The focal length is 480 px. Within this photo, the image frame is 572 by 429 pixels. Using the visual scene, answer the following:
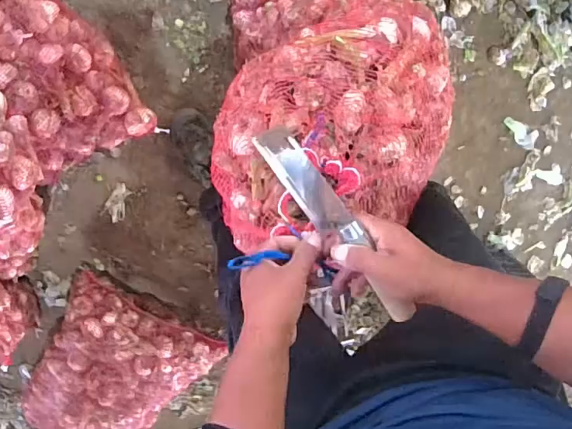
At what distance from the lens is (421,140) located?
24.63 inches

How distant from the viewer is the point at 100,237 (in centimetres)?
116.8

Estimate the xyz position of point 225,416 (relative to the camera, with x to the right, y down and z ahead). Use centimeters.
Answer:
(-5.3, 18.8, 41.0)

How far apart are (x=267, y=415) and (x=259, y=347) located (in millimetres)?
67

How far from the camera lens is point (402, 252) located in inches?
18.06

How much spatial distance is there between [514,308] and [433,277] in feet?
0.281

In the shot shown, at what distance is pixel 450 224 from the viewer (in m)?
0.732

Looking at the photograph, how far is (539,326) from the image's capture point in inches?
15.22

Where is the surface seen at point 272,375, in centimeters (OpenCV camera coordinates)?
(-1.1, 15.4, 43.9)

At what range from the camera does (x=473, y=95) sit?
1194 millimetres

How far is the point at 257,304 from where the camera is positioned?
1.530 ft

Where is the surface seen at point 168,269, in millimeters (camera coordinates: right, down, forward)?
(-306, 149, 1237)

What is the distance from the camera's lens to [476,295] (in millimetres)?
424

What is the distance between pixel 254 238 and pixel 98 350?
0.674 meters

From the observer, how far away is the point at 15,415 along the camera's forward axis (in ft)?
4.535
